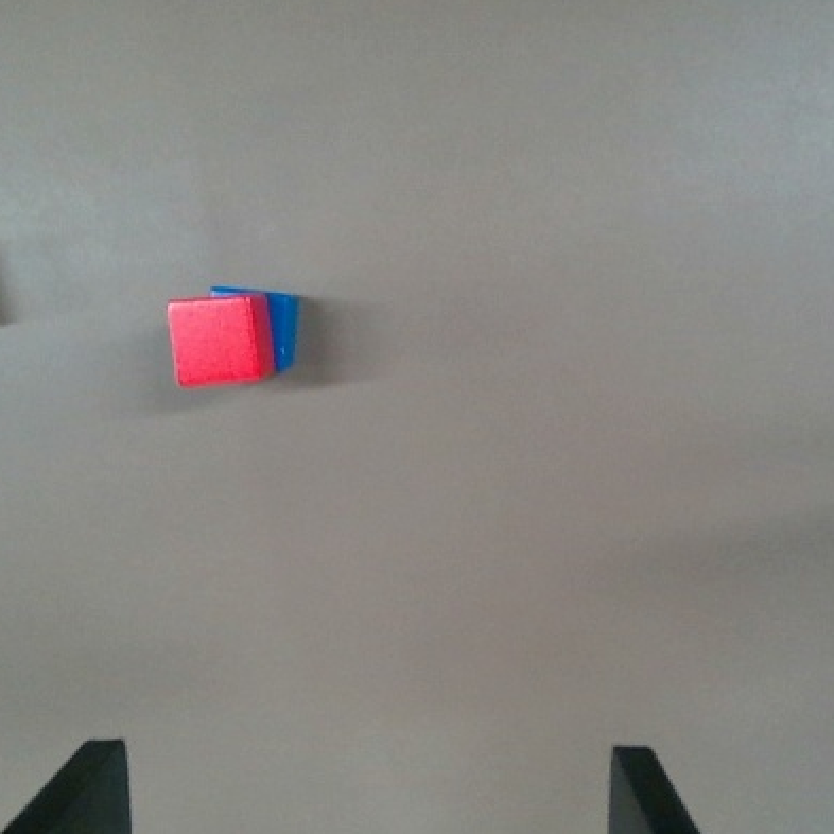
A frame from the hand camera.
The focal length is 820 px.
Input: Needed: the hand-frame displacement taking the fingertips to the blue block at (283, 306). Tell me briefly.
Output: Head 80 millimetres left, 120 millimetres up and 377 millimetres forward.
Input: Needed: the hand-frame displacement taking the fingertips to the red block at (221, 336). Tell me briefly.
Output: Head 108 millimetres left, 99 millimetres up and 325 millimetres forward.
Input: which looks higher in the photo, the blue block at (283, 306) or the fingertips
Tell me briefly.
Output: In the photo, the blue block at (283, 306) appears higher than the fingertips.
